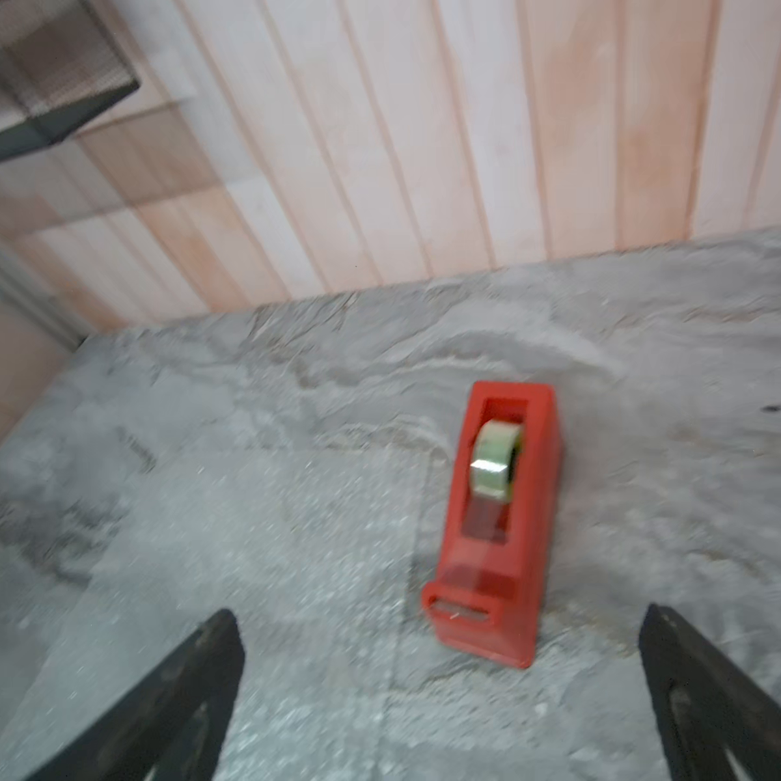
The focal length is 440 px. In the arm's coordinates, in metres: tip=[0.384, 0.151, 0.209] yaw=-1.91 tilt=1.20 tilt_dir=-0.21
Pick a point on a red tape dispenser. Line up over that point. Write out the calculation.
Red tape dispenser: at (483, 592)
Going straight down, the gripper lands at: (566, 733)
Error right in the image ≈ -0.029 m
Error up in the image ≈ 0.055 m
Image right, in the arm's axes = (cos(yaw), sin(yaw)) = (cos(-1.91), sin(-1.91)) = (-0.333, -0.943)
Image up, in the arm's axes = (-sin(yaw), cos(yaw)) = (0.943, -0.333)
Move = error right * image right + error up * image up = -0.029 * (-0.333, -0.943) + 0.055 * (0.943, -0.333) = (0.062, 0.009) m
Goal = tip + move = (0.384, 0.151) + (0.062, 0.009) = (0.446, 0.160) m
Distance to move = sqrt(0.062^2 + 0.009^2) = 0.063 m
Lined up before moving (within 0.02 m)? 0.063 >= 0.02, so no
